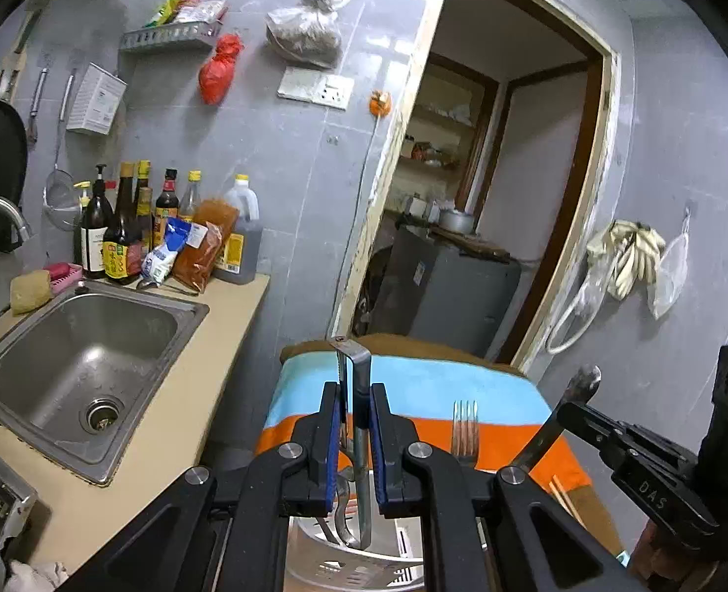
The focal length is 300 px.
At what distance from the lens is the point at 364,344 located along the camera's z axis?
23.08 inches

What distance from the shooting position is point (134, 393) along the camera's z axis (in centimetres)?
30.1

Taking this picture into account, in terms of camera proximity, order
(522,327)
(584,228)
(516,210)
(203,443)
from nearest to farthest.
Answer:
(203,443), (584,228), (522,327), (516,210)

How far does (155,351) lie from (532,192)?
66.70 inches

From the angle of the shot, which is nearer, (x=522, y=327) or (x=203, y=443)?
(x=203, y=443)

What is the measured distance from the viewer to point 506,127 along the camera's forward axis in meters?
1.622

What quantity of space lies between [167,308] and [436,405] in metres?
0.524

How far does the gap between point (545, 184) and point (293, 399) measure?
1.501 metres

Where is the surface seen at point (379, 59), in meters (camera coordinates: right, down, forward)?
(0.043, -0.594, 0.593)

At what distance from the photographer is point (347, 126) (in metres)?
0.661

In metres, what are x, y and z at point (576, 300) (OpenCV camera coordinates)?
(0.670, 0.002, 0.796)

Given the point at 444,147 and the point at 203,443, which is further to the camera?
the point at 444,147

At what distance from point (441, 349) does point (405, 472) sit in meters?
0.574

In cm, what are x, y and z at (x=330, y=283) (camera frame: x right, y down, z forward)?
(-9.1, -3.4, 82.0)

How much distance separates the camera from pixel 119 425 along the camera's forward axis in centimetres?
24.8

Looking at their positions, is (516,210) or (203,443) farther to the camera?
(516,210)

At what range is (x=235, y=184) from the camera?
2.042 feet

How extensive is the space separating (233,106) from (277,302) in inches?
21.26

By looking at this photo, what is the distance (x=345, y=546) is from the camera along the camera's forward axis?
13.3cm

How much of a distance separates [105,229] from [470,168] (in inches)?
80.65

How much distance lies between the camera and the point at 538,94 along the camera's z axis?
1.288 metres

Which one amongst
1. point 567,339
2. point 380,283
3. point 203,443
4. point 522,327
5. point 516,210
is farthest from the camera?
point 380,283

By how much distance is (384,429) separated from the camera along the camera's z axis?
8.4 centimetres
